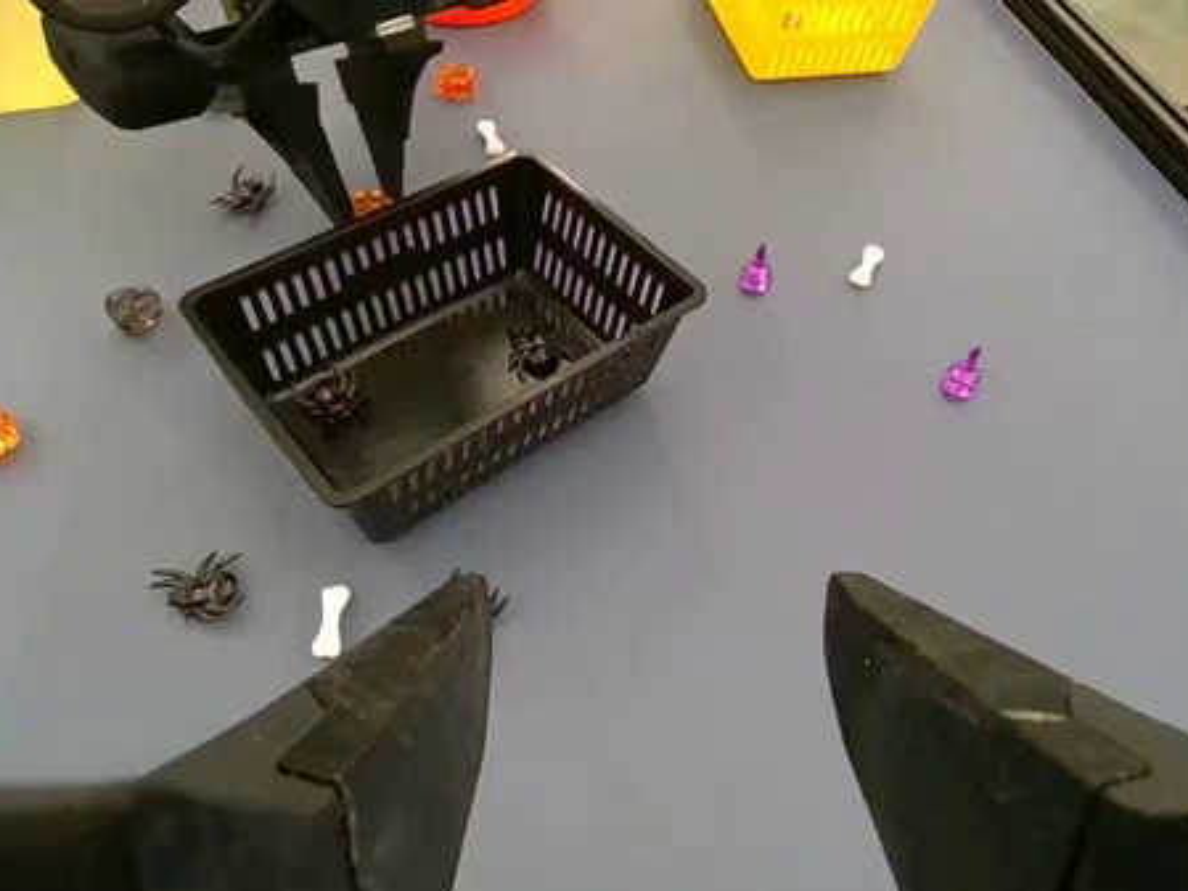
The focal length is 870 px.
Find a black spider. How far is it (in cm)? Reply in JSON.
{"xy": [332, 397], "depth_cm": 33.8}
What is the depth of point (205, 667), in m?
0.277
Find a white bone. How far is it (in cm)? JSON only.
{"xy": [332, 633], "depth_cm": 28.2}
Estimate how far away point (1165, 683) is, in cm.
28.6
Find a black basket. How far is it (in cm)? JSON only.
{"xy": [395, 300], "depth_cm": 34.9}
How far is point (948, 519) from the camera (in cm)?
32.2
